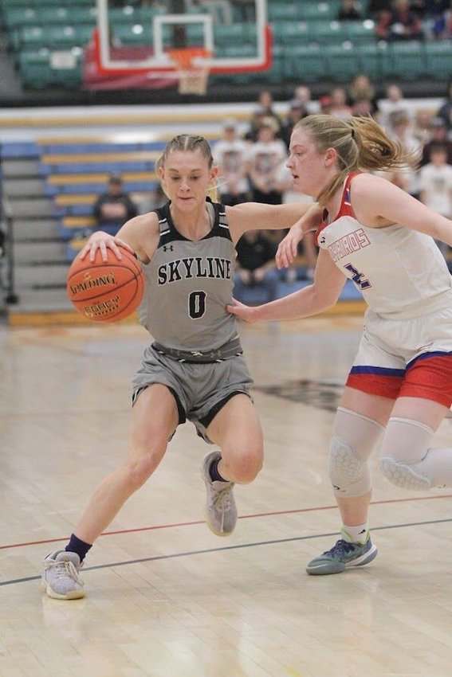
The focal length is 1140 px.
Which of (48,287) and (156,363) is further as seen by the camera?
(48,287)

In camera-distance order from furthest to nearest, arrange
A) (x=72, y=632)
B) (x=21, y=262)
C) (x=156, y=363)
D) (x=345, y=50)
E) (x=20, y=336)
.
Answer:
1. (x=345, y=50)
2. (x=21, y=262)
3. (x=20, y=336)
4. (x=156, y=363)
5. (x=72, y=632)

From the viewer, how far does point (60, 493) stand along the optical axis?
5738 mm

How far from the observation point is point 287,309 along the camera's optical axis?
4566 millimetres

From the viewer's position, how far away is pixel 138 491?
575 cm

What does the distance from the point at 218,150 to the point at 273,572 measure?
36.1ft

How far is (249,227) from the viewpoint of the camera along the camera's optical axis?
4.55m

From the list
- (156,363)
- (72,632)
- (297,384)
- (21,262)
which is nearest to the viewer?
(72,632)

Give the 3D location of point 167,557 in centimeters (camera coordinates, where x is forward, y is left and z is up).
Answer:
(454, 24, -88)

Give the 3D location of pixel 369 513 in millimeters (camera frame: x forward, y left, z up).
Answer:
(5203, -656, -800)

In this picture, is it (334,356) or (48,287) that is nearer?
(334,356)

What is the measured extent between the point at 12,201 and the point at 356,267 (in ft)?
42.9

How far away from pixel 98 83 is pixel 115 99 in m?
0.43

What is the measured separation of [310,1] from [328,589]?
17386 millimetres

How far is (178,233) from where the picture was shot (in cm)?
439

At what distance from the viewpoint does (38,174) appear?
1700 centimetres

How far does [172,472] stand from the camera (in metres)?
6.20

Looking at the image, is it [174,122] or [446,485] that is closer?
[446,485]

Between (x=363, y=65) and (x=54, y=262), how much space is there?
6730 millimetres

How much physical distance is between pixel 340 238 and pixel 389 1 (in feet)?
55.0

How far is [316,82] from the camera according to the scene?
61.6 ft

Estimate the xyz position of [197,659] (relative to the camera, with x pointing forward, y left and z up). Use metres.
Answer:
(3.39, 0.09, -0.96)

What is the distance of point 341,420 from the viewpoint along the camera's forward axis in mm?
4234
